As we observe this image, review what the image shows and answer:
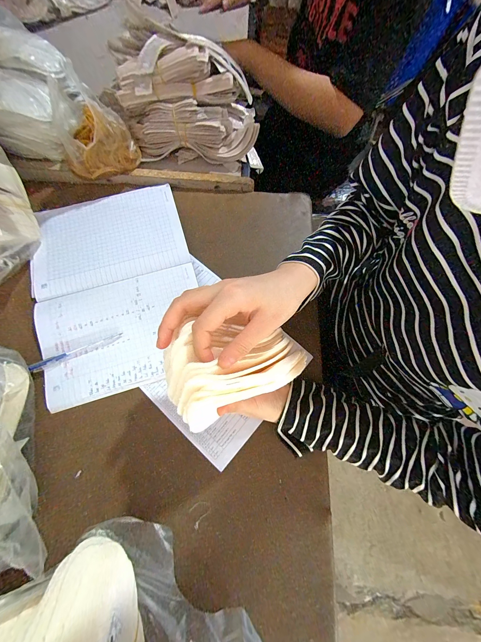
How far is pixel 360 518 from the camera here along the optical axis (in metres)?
0.91

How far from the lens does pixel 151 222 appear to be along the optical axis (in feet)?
1.40

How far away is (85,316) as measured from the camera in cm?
37.2

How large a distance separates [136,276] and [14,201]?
20.6 cm

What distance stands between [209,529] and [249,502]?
0.06 meters

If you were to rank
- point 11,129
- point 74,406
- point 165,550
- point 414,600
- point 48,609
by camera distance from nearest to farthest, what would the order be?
point 48,609 < point 165,550 < point 74,406 < point 11,129 < point 414,600

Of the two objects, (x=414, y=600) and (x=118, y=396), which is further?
(x=414, y=600)

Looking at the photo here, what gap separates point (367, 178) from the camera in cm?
32.1

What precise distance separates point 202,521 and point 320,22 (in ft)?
3.27

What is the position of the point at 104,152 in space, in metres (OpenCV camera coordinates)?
(-0.225, -0.279, 0.395)

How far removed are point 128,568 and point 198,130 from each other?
610 mm

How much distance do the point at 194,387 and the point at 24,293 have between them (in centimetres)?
39.0

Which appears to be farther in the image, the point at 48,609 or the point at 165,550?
the point at 165,550

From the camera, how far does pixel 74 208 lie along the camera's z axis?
430 millimetres

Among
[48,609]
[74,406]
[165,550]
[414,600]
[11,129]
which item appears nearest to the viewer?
[48,609]

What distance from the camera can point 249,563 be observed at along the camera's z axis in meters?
0.31

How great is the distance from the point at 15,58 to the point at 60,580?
2.187ft

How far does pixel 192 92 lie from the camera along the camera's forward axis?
1.361 ft

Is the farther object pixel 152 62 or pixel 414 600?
pixel 414 600

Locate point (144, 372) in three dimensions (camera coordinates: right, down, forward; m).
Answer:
(-0.143, 0.076, 0.361)

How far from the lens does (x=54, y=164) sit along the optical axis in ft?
1.43

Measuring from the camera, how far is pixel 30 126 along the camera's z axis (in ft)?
1.26

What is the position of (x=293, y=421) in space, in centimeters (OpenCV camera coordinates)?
(6.7, 12.6, 31.1)
